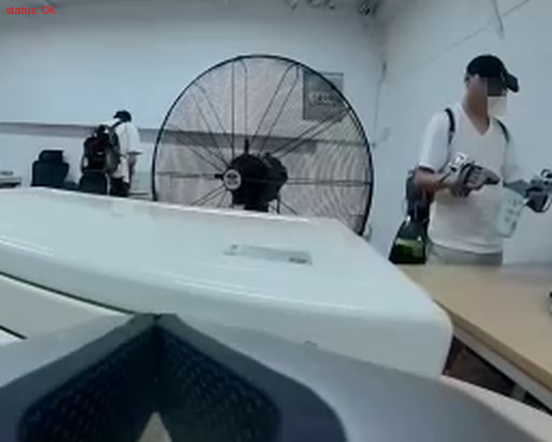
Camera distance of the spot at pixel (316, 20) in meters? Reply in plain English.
3.6 m, roughly.
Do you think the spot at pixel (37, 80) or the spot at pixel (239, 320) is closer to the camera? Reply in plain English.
The spot at pixel (239, 320) is in front.
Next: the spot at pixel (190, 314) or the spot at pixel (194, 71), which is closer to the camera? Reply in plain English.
the spot at pixel (190, 314)
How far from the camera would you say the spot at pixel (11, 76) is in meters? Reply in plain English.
3.0 m from the camera.
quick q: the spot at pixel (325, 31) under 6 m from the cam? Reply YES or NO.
YES
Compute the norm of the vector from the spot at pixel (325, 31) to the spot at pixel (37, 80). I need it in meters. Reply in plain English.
The distance is about 3.7 m.
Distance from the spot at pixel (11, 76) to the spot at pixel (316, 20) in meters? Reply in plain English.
Straight line: 4.1 m.
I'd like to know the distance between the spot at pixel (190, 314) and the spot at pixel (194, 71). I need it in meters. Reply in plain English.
Estimated: 3.9 m.
